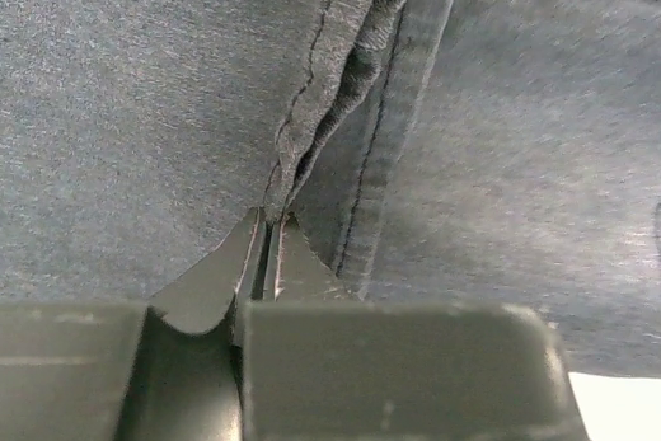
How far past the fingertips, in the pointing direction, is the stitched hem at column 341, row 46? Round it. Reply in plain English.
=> The fingertips would come level with the stitched hem at column 341, row 46 after a forward move of 5 centimetres.
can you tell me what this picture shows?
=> a close-up of gripper jaws pinching a folded, stitched edge of faded grey-blue denim, with more denim around it and a bit of white in the bottom right corner.
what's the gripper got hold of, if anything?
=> a stitched edge of denim fabric
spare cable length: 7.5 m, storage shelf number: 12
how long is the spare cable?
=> 7.5 m
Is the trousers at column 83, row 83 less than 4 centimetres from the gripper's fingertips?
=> No
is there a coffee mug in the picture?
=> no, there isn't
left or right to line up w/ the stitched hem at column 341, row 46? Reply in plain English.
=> To reach the stitched hem at column 341, row 46, the hand has to go right.
